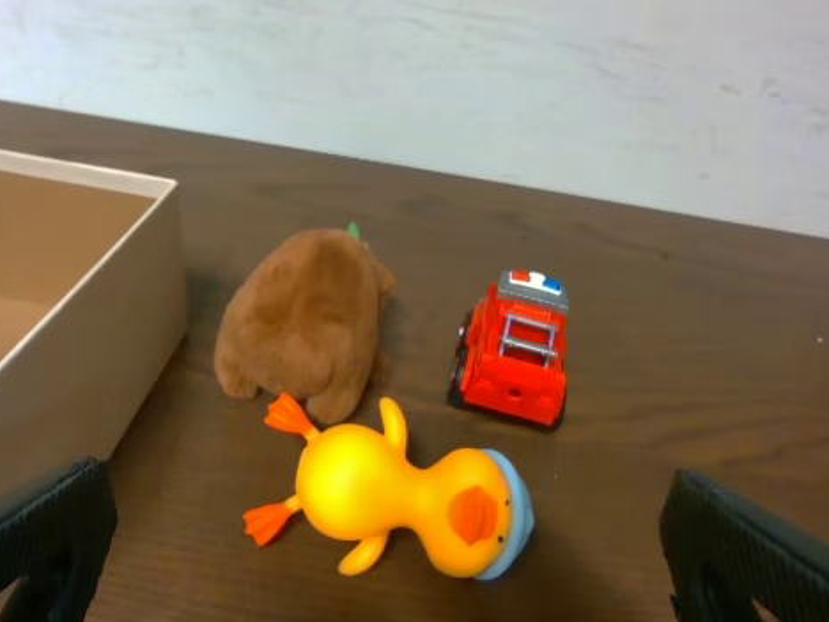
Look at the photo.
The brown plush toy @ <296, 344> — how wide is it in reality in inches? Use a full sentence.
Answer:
Edge to edge, the brown plush toy @ <296, 344> spans 3.0 in.
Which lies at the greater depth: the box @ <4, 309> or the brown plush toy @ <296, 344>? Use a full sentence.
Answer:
Comparing the box @ <4, 309> with the brown plush toy @ <296, 344>, the object at greater depth is the box.
